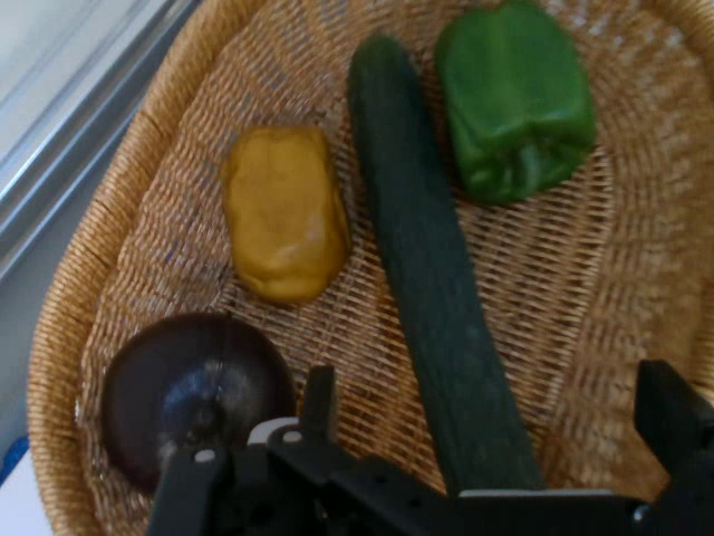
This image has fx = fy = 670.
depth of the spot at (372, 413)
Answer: About 32.3 cm
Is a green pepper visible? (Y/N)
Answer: Y
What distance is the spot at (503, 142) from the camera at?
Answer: About 29.7 cm
